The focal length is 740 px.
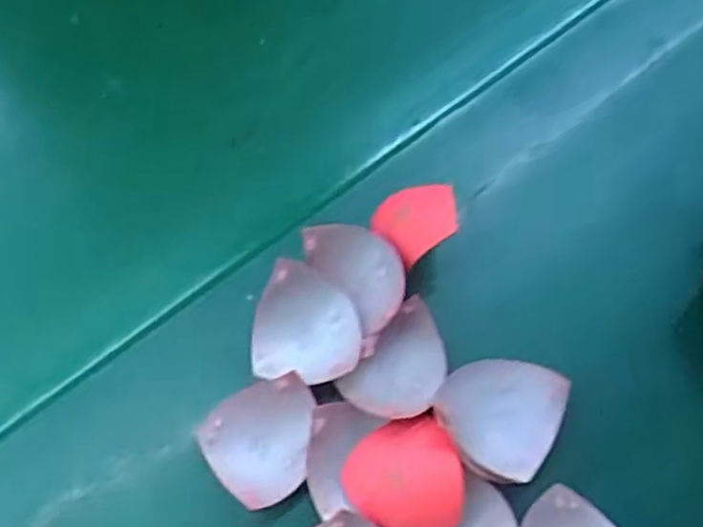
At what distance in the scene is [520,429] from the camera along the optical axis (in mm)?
365

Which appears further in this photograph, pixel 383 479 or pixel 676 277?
pixel 676 277

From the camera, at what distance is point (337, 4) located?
75.0 centimetres

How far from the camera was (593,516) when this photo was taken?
363mm

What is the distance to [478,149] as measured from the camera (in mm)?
447

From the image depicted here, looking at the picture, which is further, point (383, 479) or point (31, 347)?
point (31, 347)

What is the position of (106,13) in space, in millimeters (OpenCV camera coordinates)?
(-200, -204, 608)

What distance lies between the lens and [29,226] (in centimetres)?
74.4

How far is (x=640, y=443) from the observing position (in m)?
0.395

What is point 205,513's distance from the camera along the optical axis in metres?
0.381

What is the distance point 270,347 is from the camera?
37.6 centimetres

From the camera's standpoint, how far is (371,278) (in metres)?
0.385

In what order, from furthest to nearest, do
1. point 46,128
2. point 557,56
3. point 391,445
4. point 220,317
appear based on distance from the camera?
point 46,128, point 557,56, point 220,317, point 391,445

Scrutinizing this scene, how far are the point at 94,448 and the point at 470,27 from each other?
64.0cm

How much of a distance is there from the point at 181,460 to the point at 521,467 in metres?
0.177

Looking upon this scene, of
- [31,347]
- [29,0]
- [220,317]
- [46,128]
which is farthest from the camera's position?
[31,347]

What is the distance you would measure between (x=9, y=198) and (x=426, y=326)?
50.4 cm

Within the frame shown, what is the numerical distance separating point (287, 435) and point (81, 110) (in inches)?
17.34

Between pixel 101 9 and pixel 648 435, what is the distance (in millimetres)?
509

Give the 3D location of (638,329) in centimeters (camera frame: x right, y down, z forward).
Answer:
(16.0, 3.7, 41.4)

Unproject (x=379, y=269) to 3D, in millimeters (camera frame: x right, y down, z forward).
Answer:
(15, 3, 387)

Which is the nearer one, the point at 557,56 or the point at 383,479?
the point at 383,479

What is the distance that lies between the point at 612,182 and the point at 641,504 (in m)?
0.186
